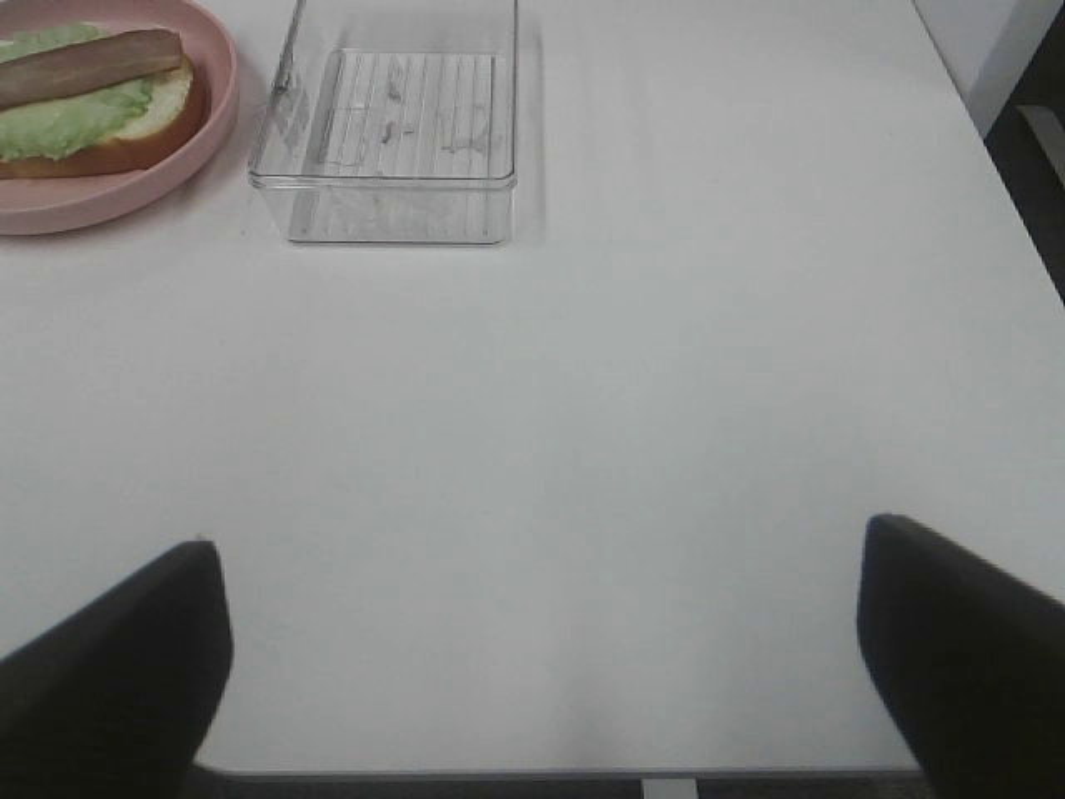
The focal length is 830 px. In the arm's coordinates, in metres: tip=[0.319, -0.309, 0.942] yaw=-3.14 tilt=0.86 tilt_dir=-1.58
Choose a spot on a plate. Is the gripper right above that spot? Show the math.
Plate: pixel (54, 203)
Going straight down, the gripper lands at: (509, 732)
Gap right in the image ≈ -0.232 m
Gap up in the image ≈ 0.247 m
Image right, in the arm's axes = (cos(yaw), sin(yaw)) = (cos(-3.14), sin(-3.14)) = (-1.000, -0.002)
Image up, in the arm's axes = (-sin(yaw), cos(yaw)) = (0.002, -1.000)
Move = gap right × image right + gap up × image up = -0.232 × (-1.000, -0.002) + 0.247 × (0.002, -1.000) = (0.232, -0.247) m
New position = tip + move = (0.319, -0.309) + (0.232, -0.247) = (0.551, -0.556) m
Distance to move = √(0.232² + (-0.247)²) = 0.339 m
Lined up (within 0.02 m)? 0.339 ≥ 0.02, so no
